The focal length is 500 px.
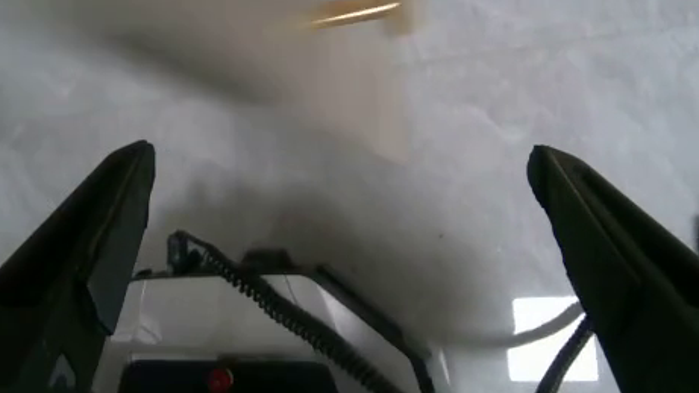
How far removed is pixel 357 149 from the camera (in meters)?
0.789

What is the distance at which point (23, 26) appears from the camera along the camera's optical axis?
0.908 m

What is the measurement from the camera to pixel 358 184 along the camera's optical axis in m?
0.791

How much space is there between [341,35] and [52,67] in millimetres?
573

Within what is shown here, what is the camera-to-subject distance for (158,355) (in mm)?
575

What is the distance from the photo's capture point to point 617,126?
0.726 m

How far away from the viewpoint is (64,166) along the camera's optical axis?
88.5 centimetres

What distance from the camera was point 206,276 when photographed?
0.584 meters

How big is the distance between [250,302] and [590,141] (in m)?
0.524

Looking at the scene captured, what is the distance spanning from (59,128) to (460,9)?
0.747 m

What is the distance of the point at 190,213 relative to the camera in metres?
0.842

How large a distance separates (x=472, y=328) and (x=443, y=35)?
1.474ft

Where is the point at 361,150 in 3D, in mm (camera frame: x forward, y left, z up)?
(788, -16, 72)

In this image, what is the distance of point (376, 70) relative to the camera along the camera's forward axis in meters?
0.781

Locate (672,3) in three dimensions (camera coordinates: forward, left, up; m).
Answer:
(0.704, -0.442, 0.266)

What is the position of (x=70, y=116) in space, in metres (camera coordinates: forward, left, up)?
(0.888, 0.530, 0.152)

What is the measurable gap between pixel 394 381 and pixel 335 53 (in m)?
0.498

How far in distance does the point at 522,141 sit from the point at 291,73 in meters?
0.375
